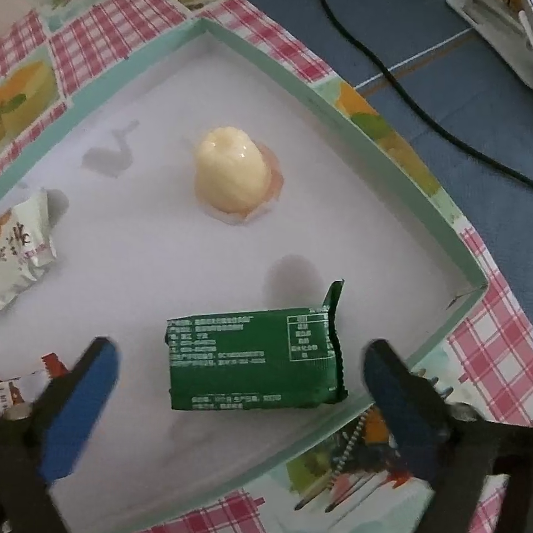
[request] If you read the photo like a line of English text, does the brown pack at (0, 394) come before or after the middle?
[reply] Before
[request] With left and right reversed by mistake, which of the green pack at (254, 360) or the white snack pack at (14, 252) would be picked as 'the one on the right'?
[reply] The white snack pack
[request] In a left-right flipped copy of this picture, which side would the brown pack at (0, 394) be on relative to the green pack at (254, 360), left or right?
[reply] Right
[request] If I'm looking into the lens and want the pale heart-shaped jelly moved next to the white snack pack at (14, 252), do I move it to my right or left?
[reply] Right
[request] Turn the image a quarter turn anticlockwise: which of the white snack pack at (14, 252) or the brown pack at (0, 394) is then nearer the left-hand edge?
[reply] The white snack pack
